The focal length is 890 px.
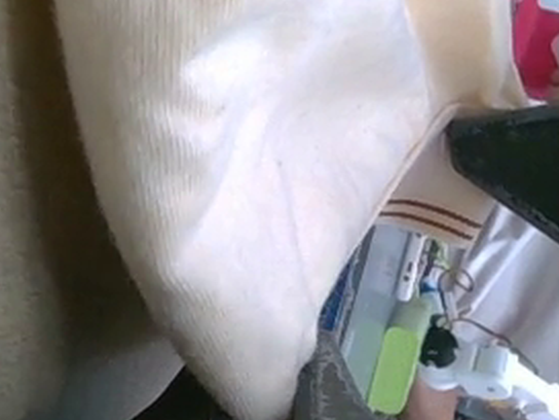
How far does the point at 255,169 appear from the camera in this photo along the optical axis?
0.371ft

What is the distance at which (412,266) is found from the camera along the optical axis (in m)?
0.662

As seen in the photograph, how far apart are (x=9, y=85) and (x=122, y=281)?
0.048 meters

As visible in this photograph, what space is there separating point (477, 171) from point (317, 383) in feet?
0.346

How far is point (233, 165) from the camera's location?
0.347 feet

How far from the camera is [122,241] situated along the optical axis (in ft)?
0.321

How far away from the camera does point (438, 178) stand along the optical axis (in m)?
0.213

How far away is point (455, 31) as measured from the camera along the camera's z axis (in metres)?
0.185

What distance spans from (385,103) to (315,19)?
49mm

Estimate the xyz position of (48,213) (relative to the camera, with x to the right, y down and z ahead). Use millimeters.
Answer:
(-25, 0, 98)

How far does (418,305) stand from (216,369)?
24.54 inches

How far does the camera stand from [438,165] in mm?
212

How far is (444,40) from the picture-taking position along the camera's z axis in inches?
7.32

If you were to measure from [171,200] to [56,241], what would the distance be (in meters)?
0.016

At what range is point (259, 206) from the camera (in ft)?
0.376

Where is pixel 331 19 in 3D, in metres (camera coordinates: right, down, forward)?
(0.007, -0.026, 0.122)

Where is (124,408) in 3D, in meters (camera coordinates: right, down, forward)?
(-0.024, 0.031, 0.141)
